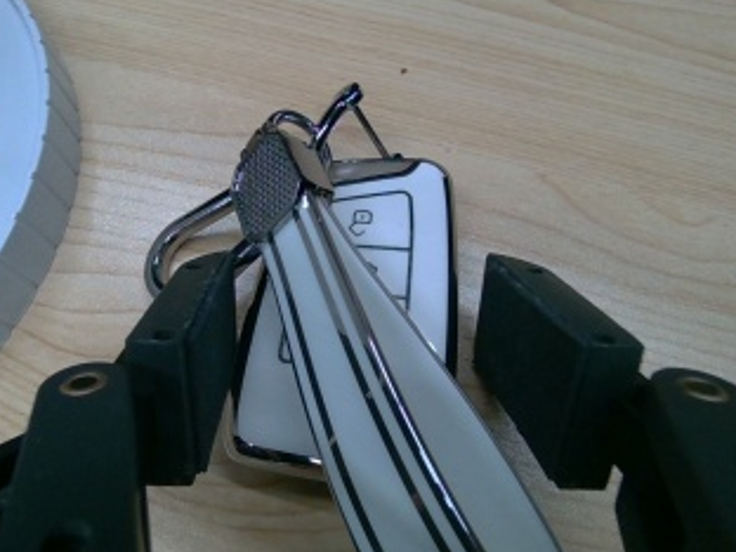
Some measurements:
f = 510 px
How far away from the viewer does the surface at [527, 171] sit?
A) 9.2 centimetres B) 13.0 centimetres
B)
distance from camera to the surface at [244, 484]?
A) 5.5 centimetres B) 9.7 centimetres
B)
Camera-to-surface at [128, 260] range?
A) 11.3 centimetres B) 3.7 centimetres C) 5.4 centimetres D) 7.8 centimetres
A)
how far apart the surface at [204, 93] and the surface at [527, 171]
A) 4.5 centimetres B) 2.3 centimetres C) 16.3 centimetres D) 8.6 centimetres
D)
Where along the depth axis is the surface at [369, 423], counting from the camera?
A) 29.1 centimetres B) 14.1 centimetres C) 6.8 centimetres
C)
Estimate, in the real 3D scene, the distance from the surface at [369, 423] to the surface at [128, 260].
A) 11.6 centimetres B) 7.5 centimetres
B)
How far back from the lens is the surface at [539, 444]?
A) 22.6 centimetres B) 8.0 centimetres C) 13.4 centimetres D) 37.9 centimetres
B)
